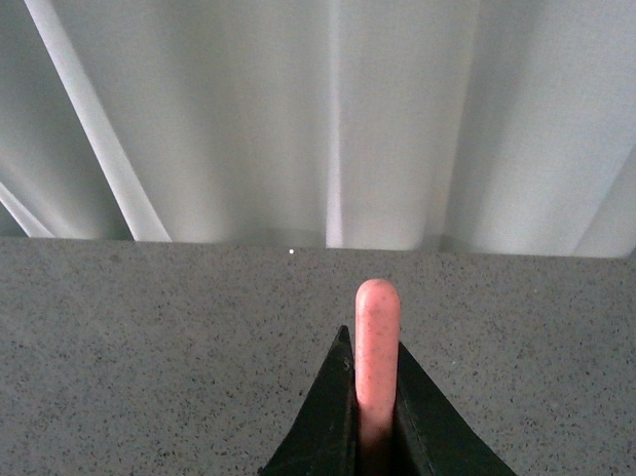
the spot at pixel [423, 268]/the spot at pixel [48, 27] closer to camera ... the spot at pixel [48, 27]
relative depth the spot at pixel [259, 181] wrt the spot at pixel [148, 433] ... 119 mm
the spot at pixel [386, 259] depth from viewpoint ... 372 mm
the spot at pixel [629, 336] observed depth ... 299 mm
